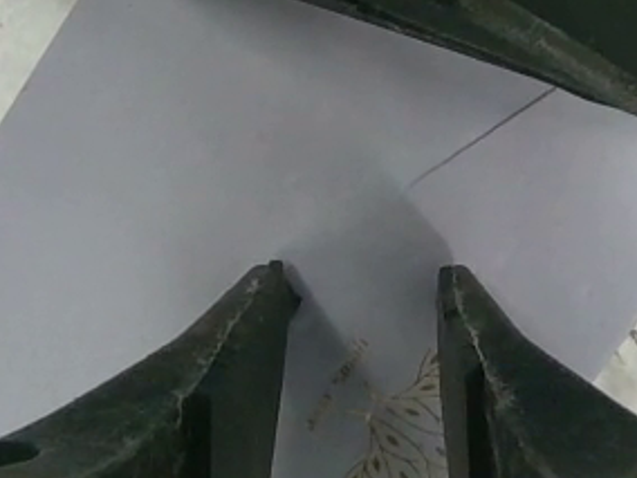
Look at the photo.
(1) From where this photo was taken, how far away is the spot at pixel (573,212) in millimetres? Number only.
Solution: 148
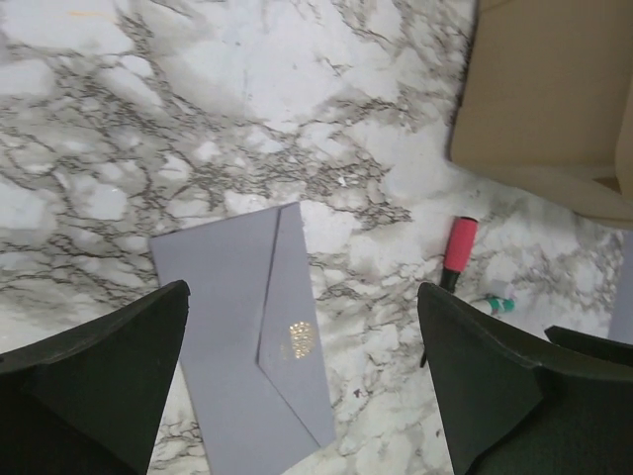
(2) From where this photo was taken, how far away is the spot at pixel (546,99) in millimetres? Number only.
Solution: 297
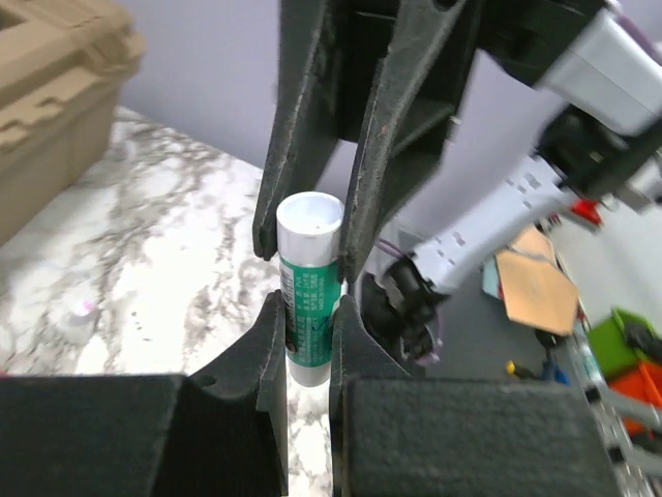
(3) From where this photo was taken, how far away is the spot at pixel (119,217) in millimetres? Number only.
Solution: 552
